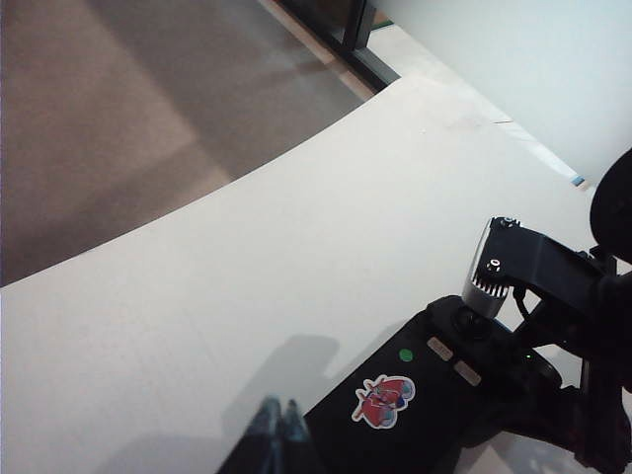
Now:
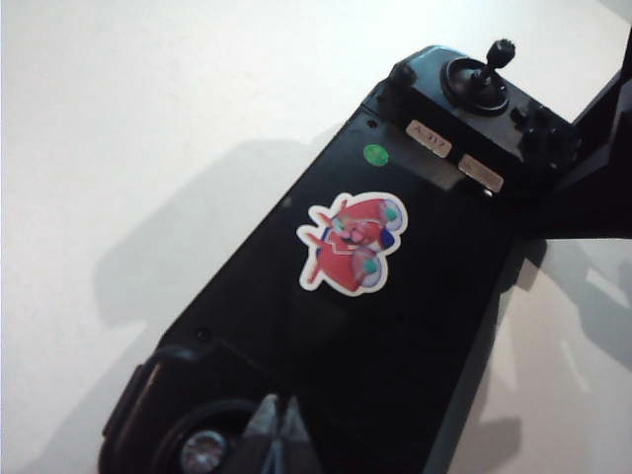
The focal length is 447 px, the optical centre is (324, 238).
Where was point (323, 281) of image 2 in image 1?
[362, 418]
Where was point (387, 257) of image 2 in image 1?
[398, 412]
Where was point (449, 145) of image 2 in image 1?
[451, 354]
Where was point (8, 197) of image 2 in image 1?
[241, 346]
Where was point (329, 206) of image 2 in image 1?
[374, 380]
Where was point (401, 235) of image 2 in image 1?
[409, 401]
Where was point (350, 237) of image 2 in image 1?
[381, 398]
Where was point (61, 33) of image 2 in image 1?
[273, 265]
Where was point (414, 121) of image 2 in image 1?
[433, 338]
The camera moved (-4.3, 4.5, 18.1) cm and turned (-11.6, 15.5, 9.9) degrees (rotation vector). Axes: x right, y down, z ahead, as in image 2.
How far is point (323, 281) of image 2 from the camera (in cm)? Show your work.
Same point in image 1: (362, 418)
Lens distortion: small
With the camera's turn undone = (362, 418) rotated by (11.6, -15.5, -9.9) degrees = (263, 322)
Parallax in x = 263 − 323 = -60 px
Pixels from centre = 263 − 324 = -61 px
Depth = (focal length × move right − pixels from centre × move ahead) / parallax = (447 × (-4.3) − (-61) × 18.1) / (-60) = (-1922.1 − (-1104.1)) / (-60) = -818 / (-60) = 13.6 cm
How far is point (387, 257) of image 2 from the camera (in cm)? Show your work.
Same point in image 1: (398, 412)
Lens distortion: small
With the camera's turn undone = (398, 412) rotated by (11.6, -15.5, -9.9) degrees = (295, 308)
Parallax in x = 295 − 387 = -92 px
Pixels from centre = 295 − 324 = -29 px
Depth = (focal length × move right − pixels from centre × move ahead) / parallax = (447 × (-4.3) − (-29) × 18.1) / (-92) = (-1922.1 − (-524.9)) / (-92) = -1397.2 / (-92) = 15.2 cm
